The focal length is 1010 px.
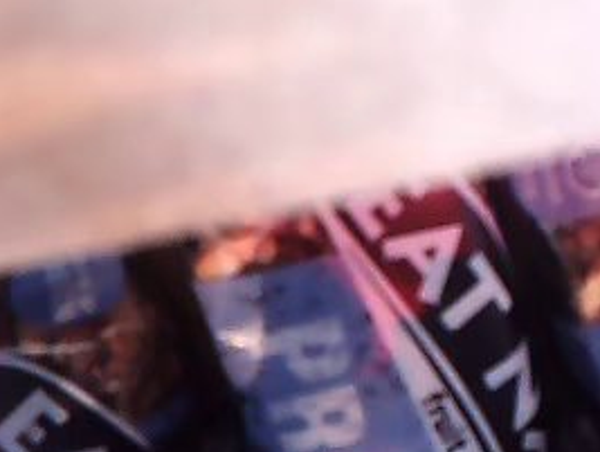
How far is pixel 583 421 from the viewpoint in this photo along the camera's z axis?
11.6 cm

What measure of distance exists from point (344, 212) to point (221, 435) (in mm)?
30

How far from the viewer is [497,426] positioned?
11.6cm

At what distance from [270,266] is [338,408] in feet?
0.060

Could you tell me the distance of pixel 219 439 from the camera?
11.7cm

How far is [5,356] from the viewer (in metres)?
0.116

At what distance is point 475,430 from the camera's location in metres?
0.116

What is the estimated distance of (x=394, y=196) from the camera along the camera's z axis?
0.111 metres

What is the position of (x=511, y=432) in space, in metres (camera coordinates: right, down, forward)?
(0.024, 0.024, 0.116)

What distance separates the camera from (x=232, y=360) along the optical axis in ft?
0.379

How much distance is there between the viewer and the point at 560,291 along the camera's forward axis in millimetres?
113

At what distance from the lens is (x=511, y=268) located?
114 millimetres

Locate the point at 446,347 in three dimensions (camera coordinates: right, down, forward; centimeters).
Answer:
(1.6, 1.4, 11.3)

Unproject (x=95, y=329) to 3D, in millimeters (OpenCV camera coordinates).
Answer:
(-23, 11, 115)
